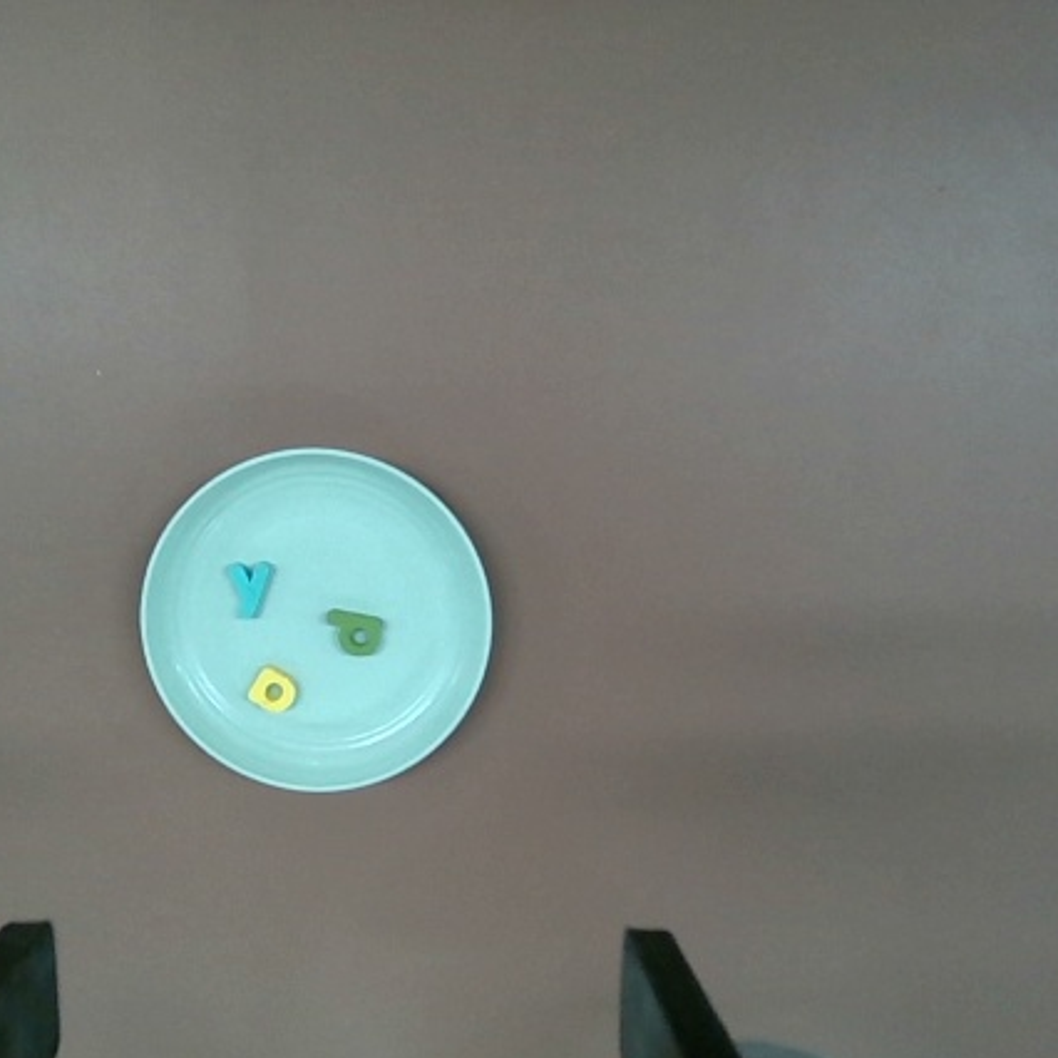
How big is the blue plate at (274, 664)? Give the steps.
Real size ≈ 19.8 cm
Edges: (140, 620), (490, 620)
Size in pixels = 490 - 140 = 350 px
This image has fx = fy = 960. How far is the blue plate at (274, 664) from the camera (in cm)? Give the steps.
Distance from the camera = focal length * real size / size in pixels = 960 * 19.8 / 350 = 54.3 cm
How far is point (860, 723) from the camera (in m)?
0.572
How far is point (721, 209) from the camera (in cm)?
51.7
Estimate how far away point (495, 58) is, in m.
0.505
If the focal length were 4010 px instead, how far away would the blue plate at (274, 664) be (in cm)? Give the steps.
Distance from the camera = focal length * real size / size in pixels = 4010 * 19.8 / 350 = 226.9 cm
